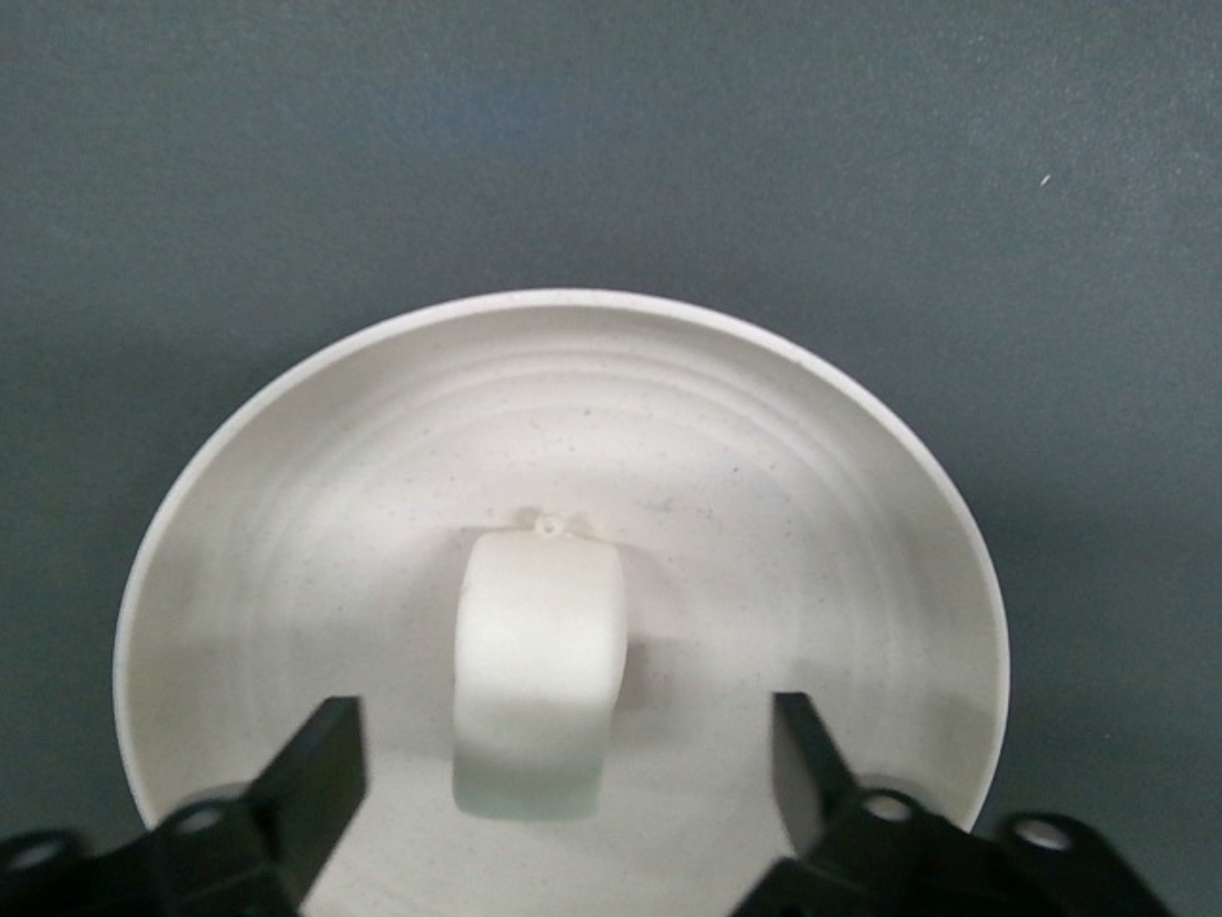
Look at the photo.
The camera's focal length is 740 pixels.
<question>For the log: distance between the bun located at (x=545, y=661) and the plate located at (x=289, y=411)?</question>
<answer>7.4 centimetres</answer>
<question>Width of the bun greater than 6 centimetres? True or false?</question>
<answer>False</answer>
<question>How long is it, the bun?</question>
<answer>6.2 centimetres</answer>
